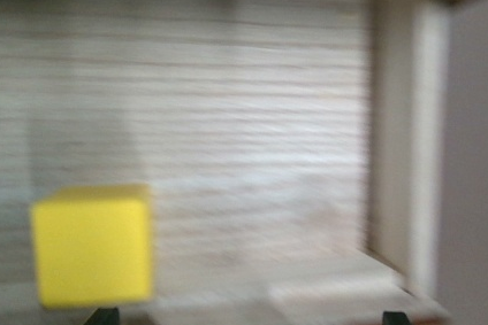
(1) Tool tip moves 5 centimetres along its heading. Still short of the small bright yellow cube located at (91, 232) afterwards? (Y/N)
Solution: N
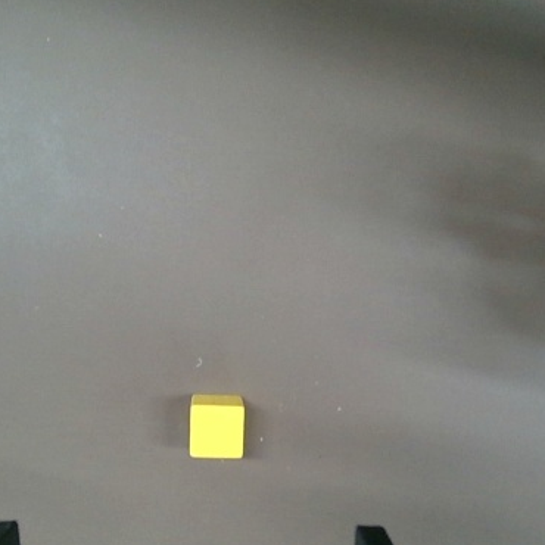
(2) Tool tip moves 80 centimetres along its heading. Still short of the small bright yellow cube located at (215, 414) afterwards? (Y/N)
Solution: N
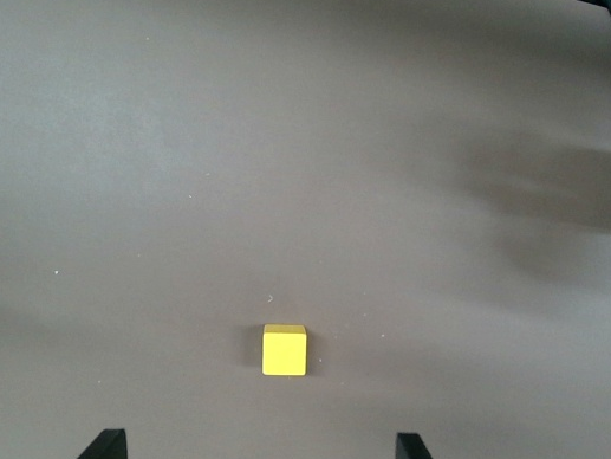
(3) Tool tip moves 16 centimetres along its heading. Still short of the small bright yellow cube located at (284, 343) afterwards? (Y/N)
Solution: Y
